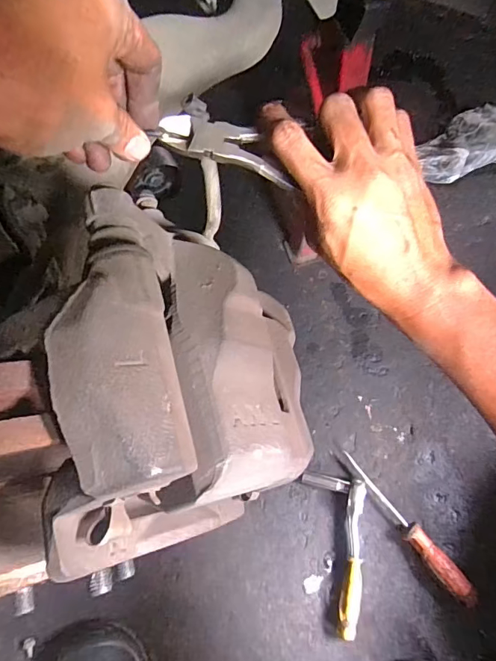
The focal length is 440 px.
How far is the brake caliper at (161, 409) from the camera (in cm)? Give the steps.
Opposite edges: (106, 187), (106, 572)
Real span: about 18.3 cm
Apparent span = 572 - 187 = 385 px
Distance from the camera = focal length * real span / apparent span = 440 * 18.3 / 385 = 20.9 cm
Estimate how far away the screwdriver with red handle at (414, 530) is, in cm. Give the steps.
Opposite edges: (341, 450), (474, 604)
Real span: about 26.5 cm
Apparent span = sqrt((474 - 341)^2 + (604 - 450)^2) = 203 px
Distance from the camera = focal length * real span / apparent span = 440 * 26.5 / 203 = 57.4 cm
